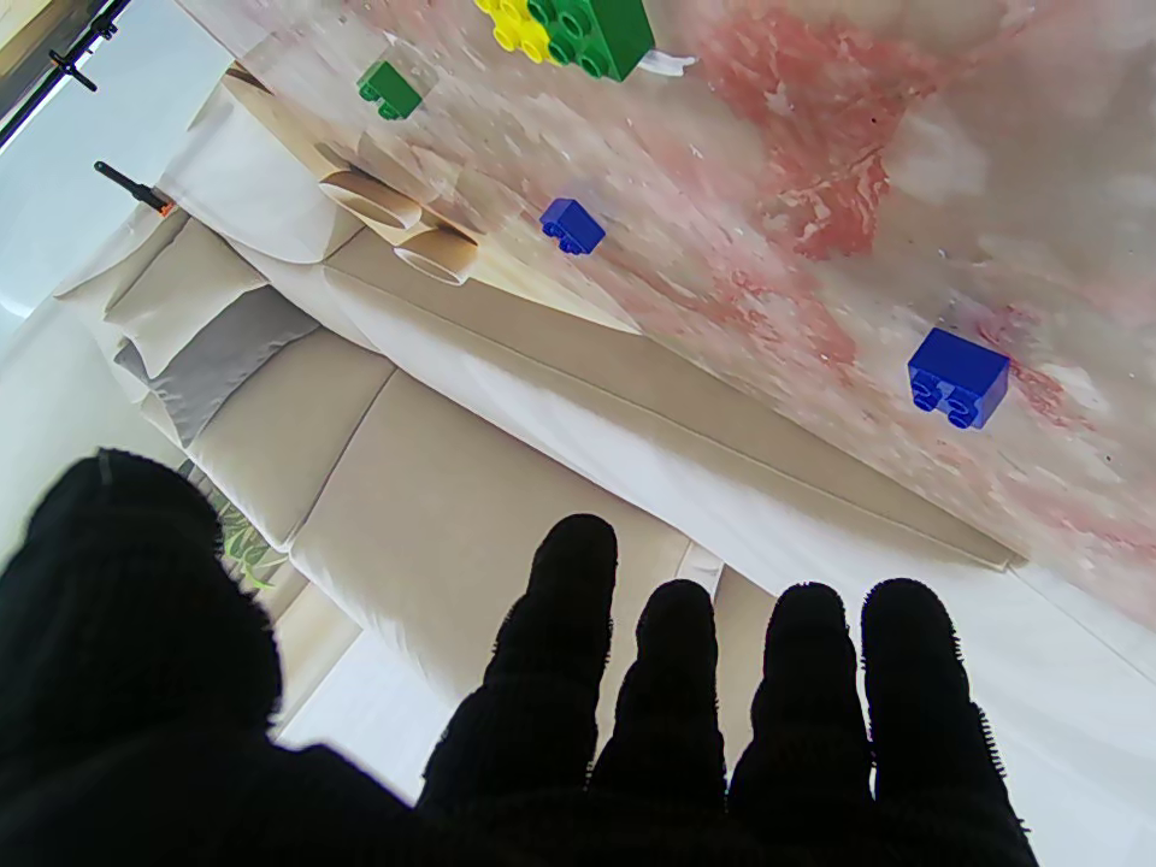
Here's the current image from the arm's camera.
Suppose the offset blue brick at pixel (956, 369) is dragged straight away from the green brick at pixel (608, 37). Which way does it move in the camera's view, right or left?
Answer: right
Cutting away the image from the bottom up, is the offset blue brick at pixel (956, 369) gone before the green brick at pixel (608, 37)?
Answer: yes
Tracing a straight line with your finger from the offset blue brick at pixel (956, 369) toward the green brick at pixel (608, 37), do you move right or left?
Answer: left
